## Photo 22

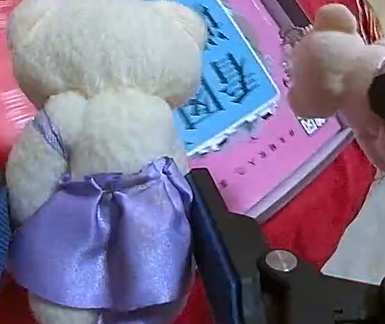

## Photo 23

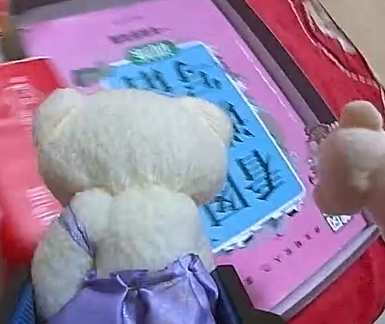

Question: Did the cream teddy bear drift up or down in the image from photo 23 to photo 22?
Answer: Up

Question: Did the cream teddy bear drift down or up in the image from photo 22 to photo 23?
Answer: Down

